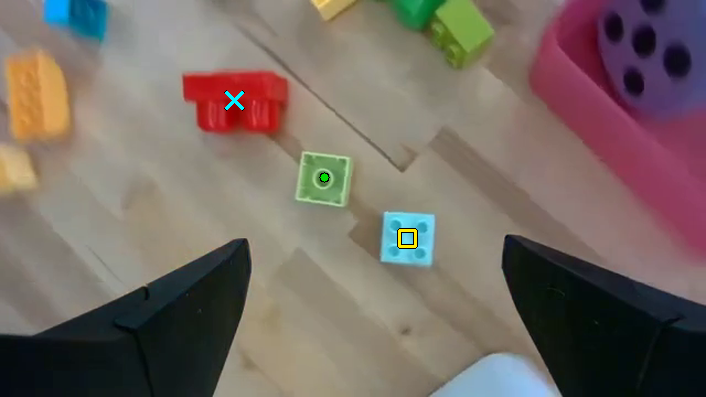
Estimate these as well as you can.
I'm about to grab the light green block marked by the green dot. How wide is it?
3.4 cm or so.
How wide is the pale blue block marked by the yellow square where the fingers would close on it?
roughly 3.3 cm
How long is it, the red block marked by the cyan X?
I'd put the red block marked by the cyan X at 6.4 cm.
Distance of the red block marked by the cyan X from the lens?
Estimated at 23.4 cm.
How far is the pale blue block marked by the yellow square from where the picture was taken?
Its depth is about 22.5 cm.
